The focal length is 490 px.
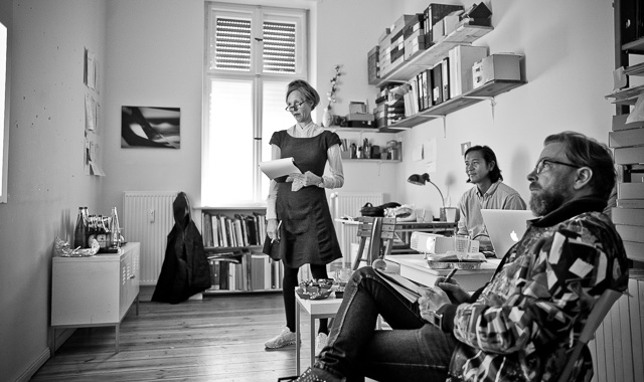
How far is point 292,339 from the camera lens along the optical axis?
9.52ft

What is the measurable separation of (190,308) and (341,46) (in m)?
2.85

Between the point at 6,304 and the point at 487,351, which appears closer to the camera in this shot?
the point at 487,351

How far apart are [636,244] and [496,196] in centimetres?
121

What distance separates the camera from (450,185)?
3891mm

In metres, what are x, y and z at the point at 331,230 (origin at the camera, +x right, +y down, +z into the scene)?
(0.05, 0.22, 2.77)

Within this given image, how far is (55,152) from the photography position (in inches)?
110

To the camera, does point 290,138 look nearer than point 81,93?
Yes

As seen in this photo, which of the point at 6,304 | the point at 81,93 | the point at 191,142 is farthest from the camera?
the point at 191,142

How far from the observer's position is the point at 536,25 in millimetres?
2877

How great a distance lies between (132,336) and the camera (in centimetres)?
315

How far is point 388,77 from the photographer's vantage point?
4.54m

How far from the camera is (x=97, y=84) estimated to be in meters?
4.03

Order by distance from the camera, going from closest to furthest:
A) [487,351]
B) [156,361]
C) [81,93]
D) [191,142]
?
[487,351], [156,361], [81,93], [191,142]

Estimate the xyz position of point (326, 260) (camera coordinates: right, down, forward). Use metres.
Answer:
(0.02, 0.38, 2.70)

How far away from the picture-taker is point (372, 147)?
488 centimetres

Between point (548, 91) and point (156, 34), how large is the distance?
349 centimetres

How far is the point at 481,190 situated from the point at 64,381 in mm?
2472

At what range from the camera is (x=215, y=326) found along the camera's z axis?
3426 mm

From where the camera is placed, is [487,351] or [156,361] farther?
[156,361]

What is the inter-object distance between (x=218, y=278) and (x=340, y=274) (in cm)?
240

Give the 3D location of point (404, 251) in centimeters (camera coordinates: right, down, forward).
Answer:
(61, 45, 367)

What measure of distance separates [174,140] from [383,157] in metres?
2.01
